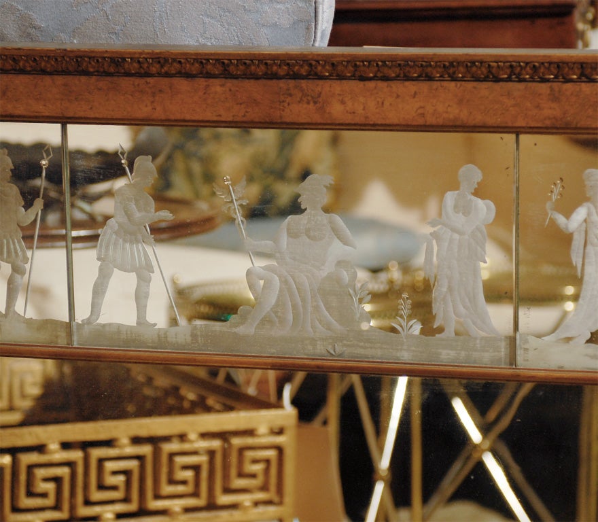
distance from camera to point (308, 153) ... 597 mm
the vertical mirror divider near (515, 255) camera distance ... 590 mm
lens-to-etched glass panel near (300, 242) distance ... 609 mm
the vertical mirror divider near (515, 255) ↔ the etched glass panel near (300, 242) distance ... 138 mm
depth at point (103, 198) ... 618 mm
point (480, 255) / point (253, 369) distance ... 166 mm
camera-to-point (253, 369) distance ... 618 mm
